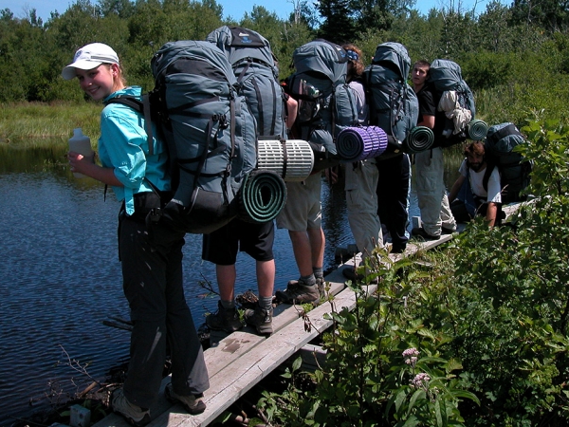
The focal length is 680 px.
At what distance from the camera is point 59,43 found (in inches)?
2322

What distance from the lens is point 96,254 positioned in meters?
7.07

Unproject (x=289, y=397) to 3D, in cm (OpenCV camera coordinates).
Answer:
(3, 98, 366)

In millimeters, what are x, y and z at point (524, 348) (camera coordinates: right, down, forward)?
(1063, 598, 2994)

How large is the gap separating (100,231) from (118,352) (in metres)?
3.37

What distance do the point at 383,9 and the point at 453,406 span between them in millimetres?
49037

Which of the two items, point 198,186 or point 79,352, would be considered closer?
point 198,186

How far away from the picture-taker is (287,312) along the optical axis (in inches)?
175

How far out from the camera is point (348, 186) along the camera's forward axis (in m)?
5.17

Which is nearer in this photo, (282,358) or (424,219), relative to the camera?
(282,358)

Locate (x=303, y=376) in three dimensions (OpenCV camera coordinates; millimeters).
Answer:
(116, 965, 4061)

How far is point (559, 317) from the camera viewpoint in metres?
3.20

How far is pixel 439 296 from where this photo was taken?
346 cm

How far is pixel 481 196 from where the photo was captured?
6.27 meters

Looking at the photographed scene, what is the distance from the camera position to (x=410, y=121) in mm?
5287

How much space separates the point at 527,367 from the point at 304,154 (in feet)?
5.51

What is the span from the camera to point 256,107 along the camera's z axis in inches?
153

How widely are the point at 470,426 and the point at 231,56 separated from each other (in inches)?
94.0

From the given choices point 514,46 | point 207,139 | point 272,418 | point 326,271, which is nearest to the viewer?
point 207,139

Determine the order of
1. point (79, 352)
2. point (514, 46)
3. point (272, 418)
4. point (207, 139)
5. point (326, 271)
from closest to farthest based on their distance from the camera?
point (207, 139), point (272, 418), point (79, 352), point (326, 271), point (514, 46)

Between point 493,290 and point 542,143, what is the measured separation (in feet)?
2.38

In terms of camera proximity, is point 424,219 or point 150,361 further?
point 424,219

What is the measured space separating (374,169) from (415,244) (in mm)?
1014
